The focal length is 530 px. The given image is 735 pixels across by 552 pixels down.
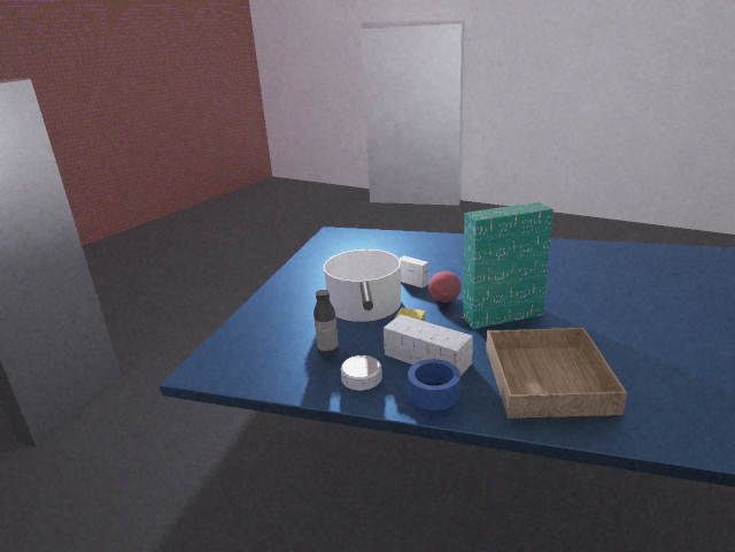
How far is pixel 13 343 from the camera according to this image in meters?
1.960

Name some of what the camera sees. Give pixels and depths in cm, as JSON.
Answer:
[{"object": "bin", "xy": [552, 373], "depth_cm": 110.4}, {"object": "pot", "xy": [363, 270], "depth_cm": 149.7}, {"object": "box", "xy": [414, 271], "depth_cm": 149.2}]

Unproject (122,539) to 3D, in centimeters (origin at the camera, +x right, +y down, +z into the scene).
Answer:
(-77.1, 82.9, 167.8)

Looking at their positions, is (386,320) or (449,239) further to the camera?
(449,239)

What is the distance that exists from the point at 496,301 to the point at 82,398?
190.0 cm

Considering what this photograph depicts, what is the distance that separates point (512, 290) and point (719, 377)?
44.4cm

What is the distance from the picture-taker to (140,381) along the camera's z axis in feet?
8.035

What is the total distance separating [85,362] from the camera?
7.530 feet

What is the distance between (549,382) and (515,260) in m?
0.297

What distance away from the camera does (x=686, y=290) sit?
139.7 centimetres

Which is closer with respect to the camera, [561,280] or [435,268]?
[561,280]

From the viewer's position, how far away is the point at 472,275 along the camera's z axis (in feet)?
4.044

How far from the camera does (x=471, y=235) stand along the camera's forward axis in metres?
1.203

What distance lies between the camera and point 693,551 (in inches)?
60.35

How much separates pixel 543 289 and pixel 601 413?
38.0cm

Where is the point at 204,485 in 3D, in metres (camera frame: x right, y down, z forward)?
(-0.566, 0.730, 1.860)

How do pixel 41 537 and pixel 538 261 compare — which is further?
pixel 41 537

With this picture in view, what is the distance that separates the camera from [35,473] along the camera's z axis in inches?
77.20
